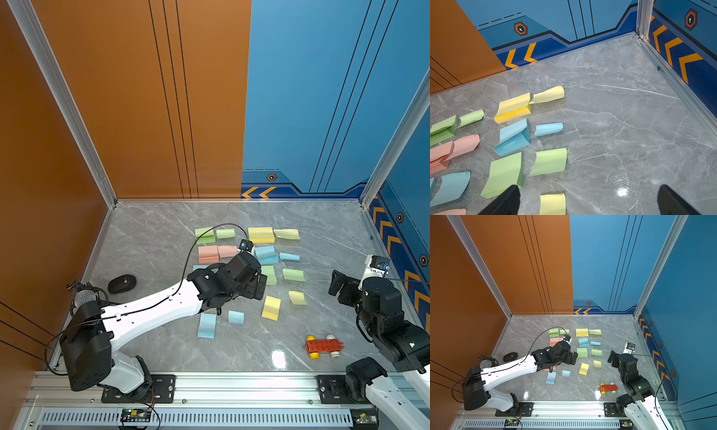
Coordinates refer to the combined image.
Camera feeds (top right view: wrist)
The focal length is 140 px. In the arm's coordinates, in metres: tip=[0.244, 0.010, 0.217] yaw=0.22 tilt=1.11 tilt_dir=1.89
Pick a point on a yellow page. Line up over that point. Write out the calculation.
Yellow page: pixel (551, 214)
Where the gripper would land: (610, 213)
Offset right in the image ≈ -0.113 m
Offset up in the image ≈ -0.002 m
Image right, in the arm's axes = (cos(yaw), sin(yaw)) = (cos(0.22), sin(0.22)) = (0.976, 0.218)
Image up, in the arm's axes = (-sin(yaw), cos(yaw)) = (-0.218, 0.976)
Move = offset right · image right + offset up · image up = -0.113 · (0.976, 0.218) + (-0.002) · (-0.218, 0.976) = (-0.110, -0.027) m
Target = tip + move = (0.244, 0.010) + (-0.110, -0.027) = (0.134, -0.017) m
Distance to move = √((-0.110)² + (-0.027)²) = 0.113 m
Lined up already (within 0.02 m)? 0.113 ≥ 0.02, so no
